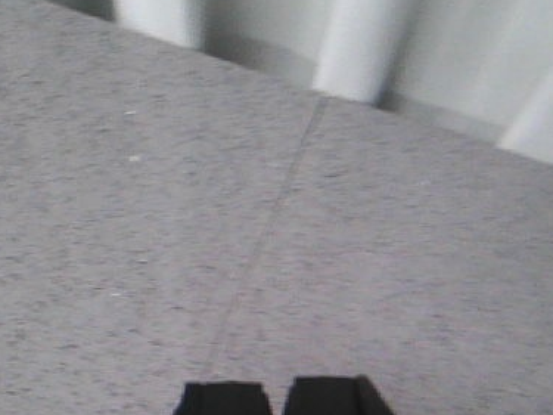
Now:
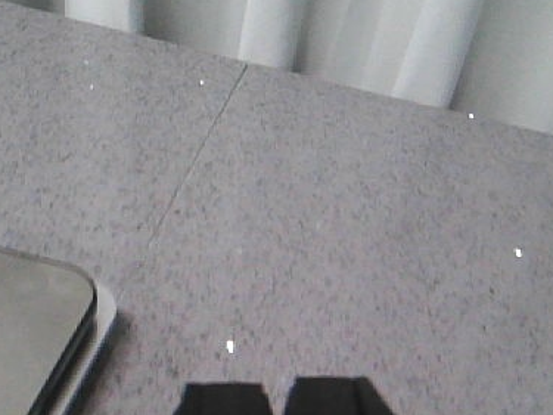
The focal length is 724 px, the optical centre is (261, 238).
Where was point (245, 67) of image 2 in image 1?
[326, 100]
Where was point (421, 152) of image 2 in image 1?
[526, 249]
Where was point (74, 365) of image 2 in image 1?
out of view
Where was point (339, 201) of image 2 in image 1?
[414, 345]
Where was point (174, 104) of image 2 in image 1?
[234, 176]
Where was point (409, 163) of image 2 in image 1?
[508, 270]
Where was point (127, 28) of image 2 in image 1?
[186, 41]
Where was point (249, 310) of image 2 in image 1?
out of view
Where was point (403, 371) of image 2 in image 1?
out of view
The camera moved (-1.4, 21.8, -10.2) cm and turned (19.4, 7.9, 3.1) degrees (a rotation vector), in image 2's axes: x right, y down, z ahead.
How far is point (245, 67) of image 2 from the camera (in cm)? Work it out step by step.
Same point in image 1: (326, 100)
Lens distortion: small
Without the rotation = (326, 100) rotated by (-19.4, -7.9, -3.1) degrees = (224, 347)
Disparity in y = 347 − 67 = 280 px
Pixels from centre = 347 − 238 = 109 px
Depth = (focal length × move down − pixels from centre × move ahead) ÷ disparity = (724 × 21.8 − 109 × (-10.2)) ÷ 280 = (15783.2 − (-1111.8)) ÷ 280 = 16895 ÷ 280 = 60.3 cm
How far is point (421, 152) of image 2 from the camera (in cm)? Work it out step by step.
Same point in image 1: (526, 249)
Lens distortion: small
Without the rotation = (526, 249) rotated by (-19.4, -7.9, -3.1) degrees = (436, 487)
Disparity in y = 487 − 152 = 335 px
Pixels from centre = 487 − 238 = 249 px
Depth = (focal length × move down − pixels from centre × move ahead) ÷ disparity = (724 × 21.8 − 249 × (-10.2)) ÷ 335 = (15783.2 − (-2539.8)) ÷ 335 = 18323 ÷ 335 = 54.7 cm
